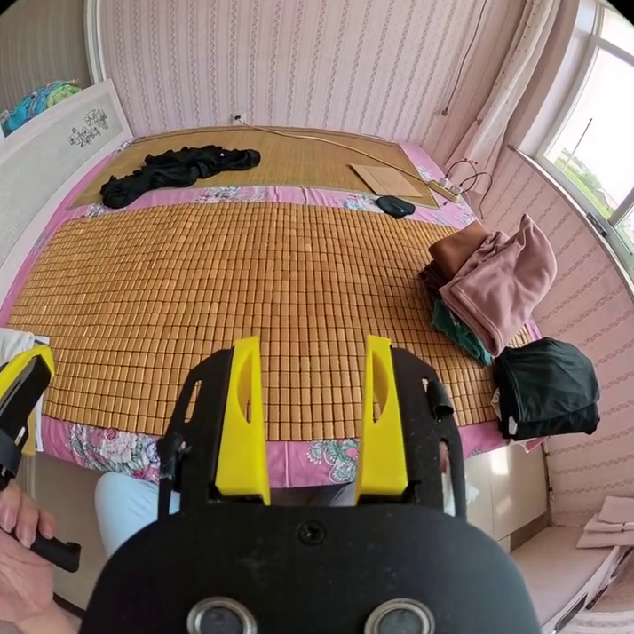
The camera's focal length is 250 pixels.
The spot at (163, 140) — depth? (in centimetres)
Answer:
137.2cm.
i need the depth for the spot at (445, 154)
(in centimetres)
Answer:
187.9cm.
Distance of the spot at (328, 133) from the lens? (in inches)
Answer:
64.8in.
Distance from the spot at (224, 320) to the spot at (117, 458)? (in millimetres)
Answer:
481mm.
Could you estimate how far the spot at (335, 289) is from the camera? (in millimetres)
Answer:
804mm.
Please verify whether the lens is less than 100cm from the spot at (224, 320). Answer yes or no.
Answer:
Yes.
